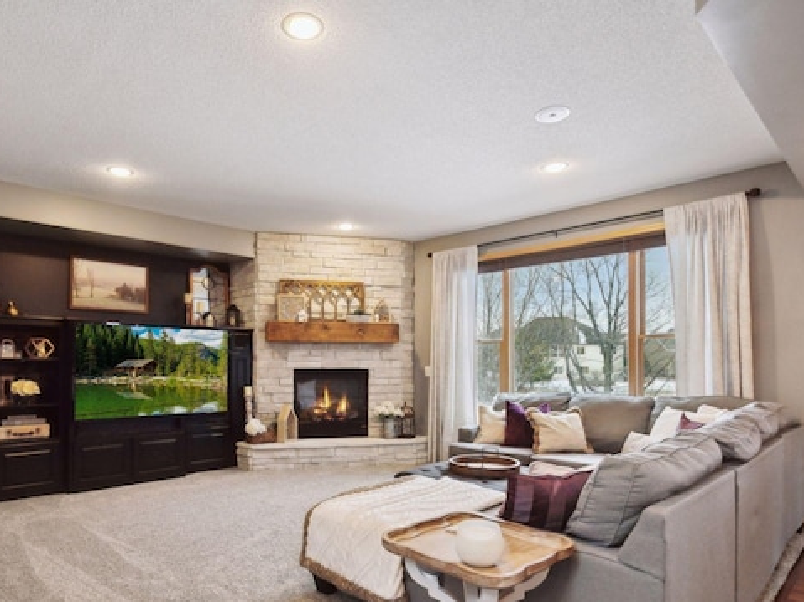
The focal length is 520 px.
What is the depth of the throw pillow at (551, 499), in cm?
188.6
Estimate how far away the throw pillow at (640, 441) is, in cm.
385.7
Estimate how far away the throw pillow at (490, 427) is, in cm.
459.0
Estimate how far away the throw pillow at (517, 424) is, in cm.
441.8
